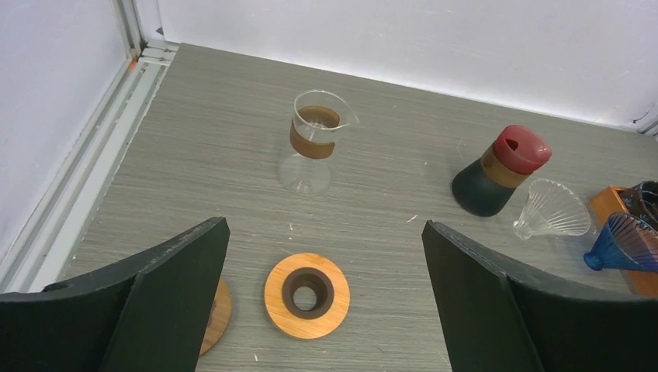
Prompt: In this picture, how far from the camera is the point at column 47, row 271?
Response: 370 millimetres

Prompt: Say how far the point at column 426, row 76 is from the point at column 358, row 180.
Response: 334 millimetres

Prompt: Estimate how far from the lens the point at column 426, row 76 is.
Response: 715 millimetres

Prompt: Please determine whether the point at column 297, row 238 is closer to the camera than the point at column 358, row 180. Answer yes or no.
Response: yes

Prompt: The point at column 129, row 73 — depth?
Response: 589 millimetres

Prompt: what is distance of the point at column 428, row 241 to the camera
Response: 140 millimetres

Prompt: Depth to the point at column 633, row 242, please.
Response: 472 millimetres

